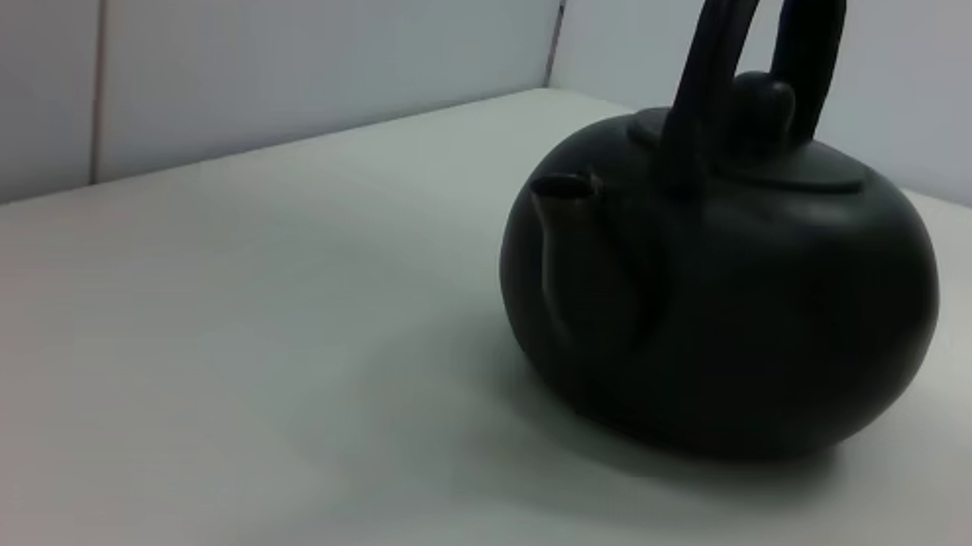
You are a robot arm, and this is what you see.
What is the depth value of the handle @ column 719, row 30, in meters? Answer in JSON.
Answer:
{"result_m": 0.318}
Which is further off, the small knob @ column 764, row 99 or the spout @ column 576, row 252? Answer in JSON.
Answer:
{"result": "small knob"}
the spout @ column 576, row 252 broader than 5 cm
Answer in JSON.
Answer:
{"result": false}
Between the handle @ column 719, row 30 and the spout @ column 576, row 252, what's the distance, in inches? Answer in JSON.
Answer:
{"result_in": 2.9}
